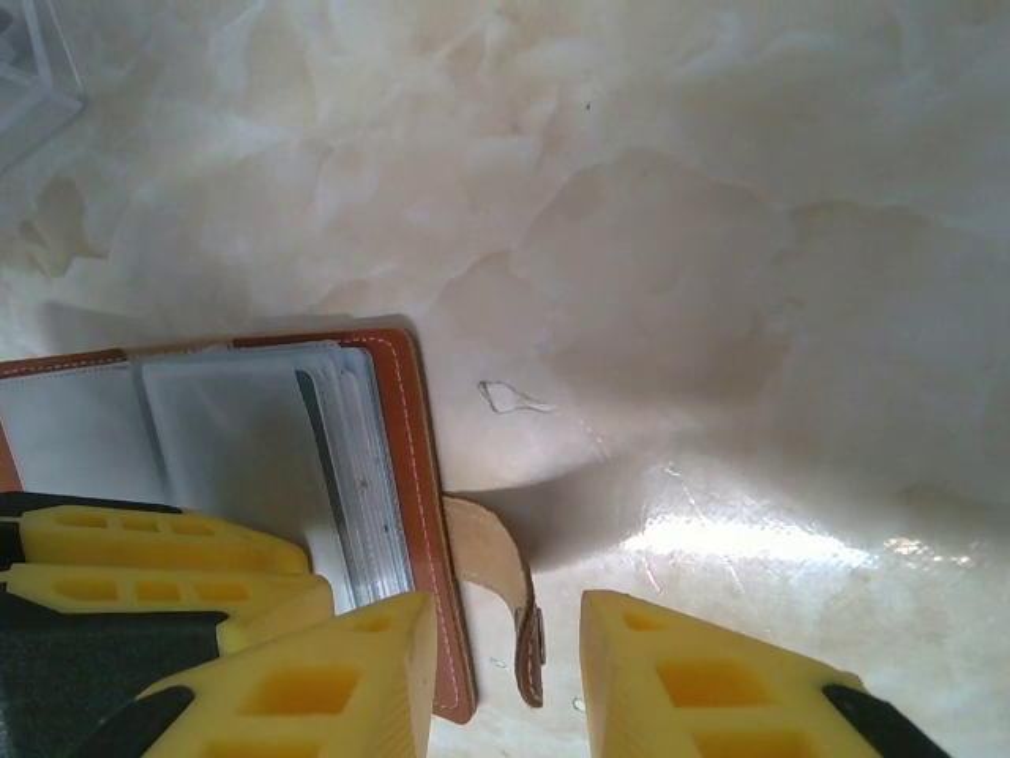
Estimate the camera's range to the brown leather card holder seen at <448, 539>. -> 15.0 centimetres
